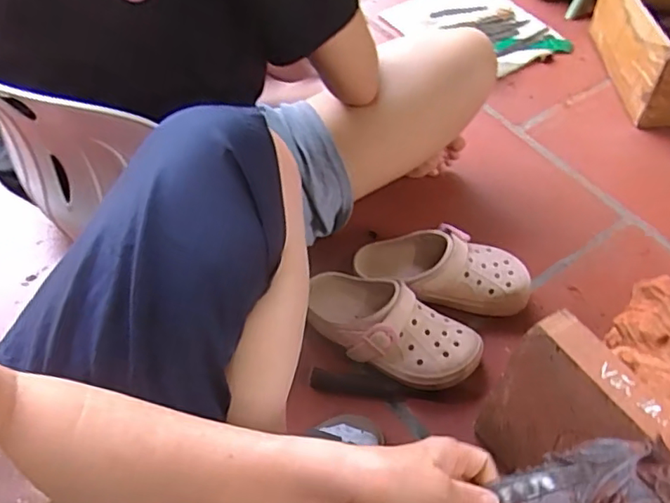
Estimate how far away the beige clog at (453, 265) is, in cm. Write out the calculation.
Edges: (368, 243), (526, 306)
Real size ≈ 23.8 cm
Size in pixels = √((526 − 368)² + (306 − 243)²) = 170 px
Focal length ≈ 550 px
Distance = focal length × real size ÷ size in pixels = 550 × 23.8 ÷ 170 = 77.0 cm
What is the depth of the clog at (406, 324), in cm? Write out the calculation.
Edges: (309, 284), (476, 369)
Real size ≈ 24.2 cm
Size in pixels = √((476 − 309)² + (369 − 284)²) = 187 px
Distance = focal length × real size ÷ size in pixels = 550 × 24.2 ÷ 187 = 71.2 cm
